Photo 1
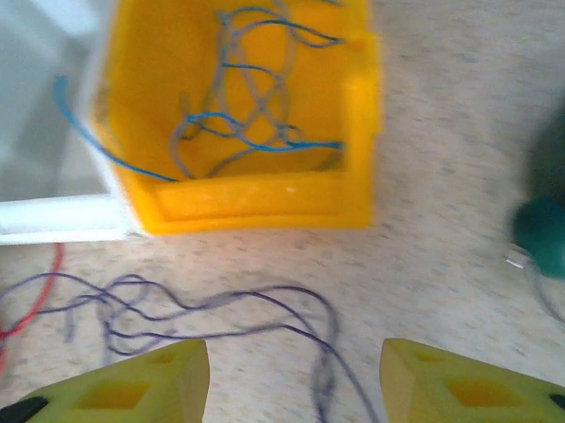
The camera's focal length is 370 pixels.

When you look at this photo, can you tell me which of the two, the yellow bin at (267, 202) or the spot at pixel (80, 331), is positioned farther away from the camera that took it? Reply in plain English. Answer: That's the spot at pixel (80, 331).
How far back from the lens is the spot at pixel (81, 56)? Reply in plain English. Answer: It's roughly 30.2cm from the lens.
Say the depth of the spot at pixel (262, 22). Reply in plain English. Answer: Somewhere near 25.1cm.
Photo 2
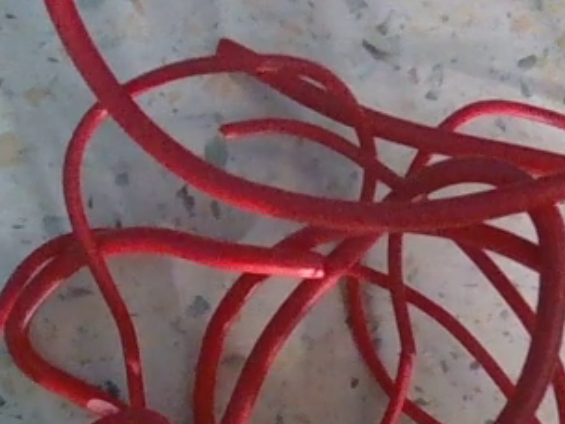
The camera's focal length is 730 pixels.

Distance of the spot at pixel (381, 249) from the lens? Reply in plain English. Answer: It's 10.1cm away.
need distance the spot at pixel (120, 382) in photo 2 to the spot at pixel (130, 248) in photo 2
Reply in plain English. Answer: 1.8cm
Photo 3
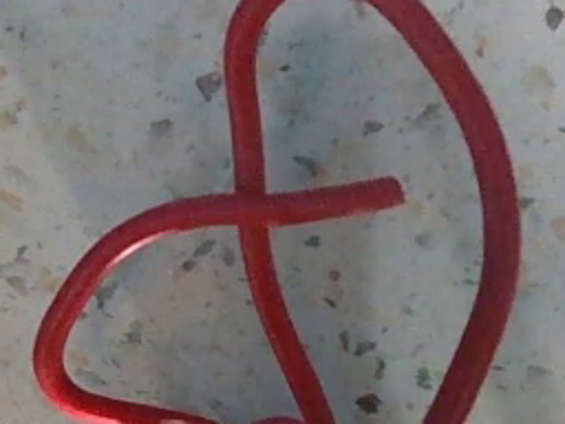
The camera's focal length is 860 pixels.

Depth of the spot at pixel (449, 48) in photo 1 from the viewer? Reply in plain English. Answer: Roughly 21.6cm from the viewpoint.
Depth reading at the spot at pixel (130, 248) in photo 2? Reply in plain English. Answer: It's roughly 9.1cm from the lens.
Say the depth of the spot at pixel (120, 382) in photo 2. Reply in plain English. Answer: Somewhere near 9.4cm.
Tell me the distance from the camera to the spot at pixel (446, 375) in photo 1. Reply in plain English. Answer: Looks like 6.9cm.
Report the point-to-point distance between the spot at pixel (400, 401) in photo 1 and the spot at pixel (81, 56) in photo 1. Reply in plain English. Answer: roughly 33.6cm
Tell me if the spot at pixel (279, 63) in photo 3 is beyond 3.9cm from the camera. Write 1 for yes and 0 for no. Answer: 1
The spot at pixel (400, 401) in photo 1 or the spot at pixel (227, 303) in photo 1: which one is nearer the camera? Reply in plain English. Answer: The spot at pixel (400, 401) in photo 1, by the look of it.
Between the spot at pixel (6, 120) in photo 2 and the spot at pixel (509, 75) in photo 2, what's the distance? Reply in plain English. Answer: About 6.9cm.
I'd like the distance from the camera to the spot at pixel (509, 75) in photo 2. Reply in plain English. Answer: Around 10.5cm.
